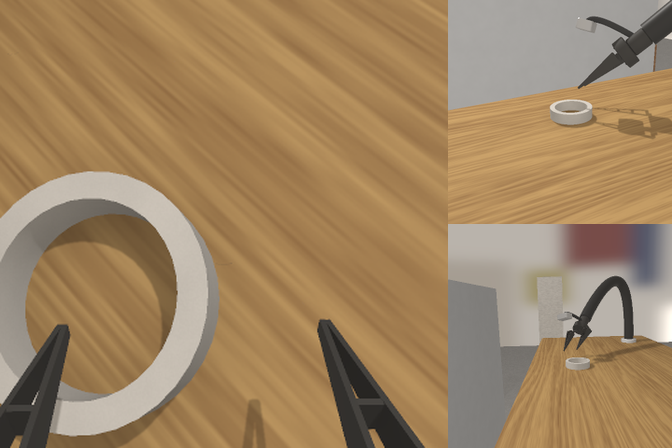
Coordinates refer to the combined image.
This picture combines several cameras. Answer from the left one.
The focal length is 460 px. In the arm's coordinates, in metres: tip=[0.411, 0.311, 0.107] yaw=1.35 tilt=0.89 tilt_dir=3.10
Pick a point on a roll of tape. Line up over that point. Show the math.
Roll of tape: pixel (16, 268)
Going straight down, the gripper lands at: (224, 330)
Gap right in the image ≈ -0.087 m
Gap up in the image ≈ 0.027 m
Image right, in the arm's axes = (cos(yaw), sin(yaw)) = (cos(1.35), sin(1.35)) = (0.219, 0.976)
Image up, in the arm's axes = (-sin(yaw), cos(yaw)) = (-0.976, 0.219)
Move = gap right * image right + gap up * image up = -0.087 * (0.219, 0.976) + 0.027 * (-0.976, 0.219) = (-0.045, -0.079) m
Target = tip + move = (0.411, 0.311) + (-0.045, -0.079) = (0.366, 0.232) m
Distance to move = sqrt((-0.045)^2 + (-0.079)^2) = 0.091 m
Lined up before the move (within 0.02 m)? 0.091 >= 0.02, so no
